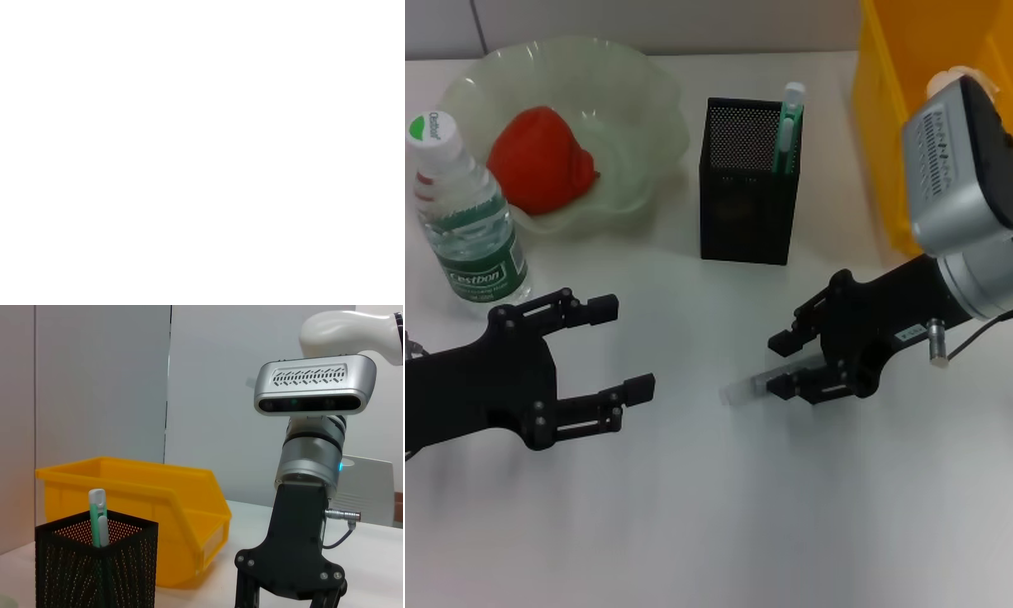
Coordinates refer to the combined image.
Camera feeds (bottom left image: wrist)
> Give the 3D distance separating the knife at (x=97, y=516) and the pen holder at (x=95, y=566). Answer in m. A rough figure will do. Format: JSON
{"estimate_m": 0.08}
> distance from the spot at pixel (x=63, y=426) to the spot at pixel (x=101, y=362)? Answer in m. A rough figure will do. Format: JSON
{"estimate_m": 0.14}
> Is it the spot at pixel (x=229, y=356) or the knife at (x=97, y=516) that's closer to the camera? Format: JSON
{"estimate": "knife at (x=97, y=516)"}
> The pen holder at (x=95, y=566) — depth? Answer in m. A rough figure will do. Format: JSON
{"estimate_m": 0.28}
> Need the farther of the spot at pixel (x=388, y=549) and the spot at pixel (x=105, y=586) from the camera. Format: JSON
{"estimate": "spot at pixel (x=388, y=549)"}
